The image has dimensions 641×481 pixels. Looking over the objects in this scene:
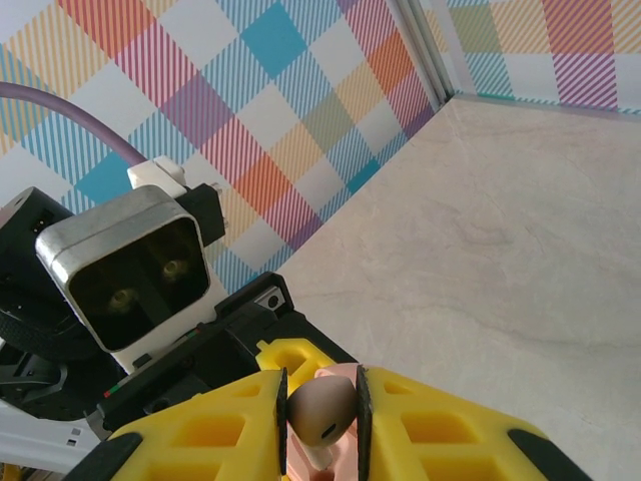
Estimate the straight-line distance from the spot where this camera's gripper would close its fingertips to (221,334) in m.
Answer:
0.07

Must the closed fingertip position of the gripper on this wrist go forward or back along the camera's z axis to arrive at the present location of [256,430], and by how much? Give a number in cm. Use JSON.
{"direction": "back", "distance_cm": 3.0}

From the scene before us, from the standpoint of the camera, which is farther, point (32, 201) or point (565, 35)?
point (565, 35)

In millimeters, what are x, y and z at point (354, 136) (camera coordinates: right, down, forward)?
(77, -212, 796)

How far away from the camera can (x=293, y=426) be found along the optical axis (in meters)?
0.08

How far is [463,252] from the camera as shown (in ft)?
1.80

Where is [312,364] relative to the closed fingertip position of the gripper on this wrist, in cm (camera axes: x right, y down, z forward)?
(-0.2, 0.9, 4.8)

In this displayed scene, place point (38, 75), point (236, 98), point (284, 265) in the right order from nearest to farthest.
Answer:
point (38, 75) → point (236, 98) → point (284, 265)

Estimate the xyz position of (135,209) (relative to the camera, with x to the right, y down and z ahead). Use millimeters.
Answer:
(-55, -10, 120)

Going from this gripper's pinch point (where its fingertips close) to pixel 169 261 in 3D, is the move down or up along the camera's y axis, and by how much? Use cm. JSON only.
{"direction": "up", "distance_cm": 2.9}

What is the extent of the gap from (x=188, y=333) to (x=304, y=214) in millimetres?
652

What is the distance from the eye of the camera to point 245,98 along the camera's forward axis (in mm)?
664

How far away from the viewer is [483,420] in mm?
65

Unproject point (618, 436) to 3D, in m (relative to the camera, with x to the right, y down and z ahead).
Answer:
(0.263, 0.169, 0.340)

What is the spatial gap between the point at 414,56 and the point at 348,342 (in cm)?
58.4

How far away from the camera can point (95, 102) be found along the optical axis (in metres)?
0.56

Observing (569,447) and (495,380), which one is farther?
(495,380)

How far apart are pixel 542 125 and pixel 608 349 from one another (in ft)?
1.23

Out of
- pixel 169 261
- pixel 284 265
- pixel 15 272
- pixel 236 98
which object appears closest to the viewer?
pixel 169 261

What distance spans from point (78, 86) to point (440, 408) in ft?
2.12

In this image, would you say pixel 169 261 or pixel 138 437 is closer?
pixel 138 437

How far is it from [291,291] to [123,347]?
1.859ft

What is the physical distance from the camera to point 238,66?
639mm

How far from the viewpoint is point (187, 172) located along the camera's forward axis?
26.10 inches

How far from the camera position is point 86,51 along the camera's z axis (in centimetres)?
53.8

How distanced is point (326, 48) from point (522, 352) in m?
0.58

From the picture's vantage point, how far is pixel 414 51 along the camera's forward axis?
78.0cm
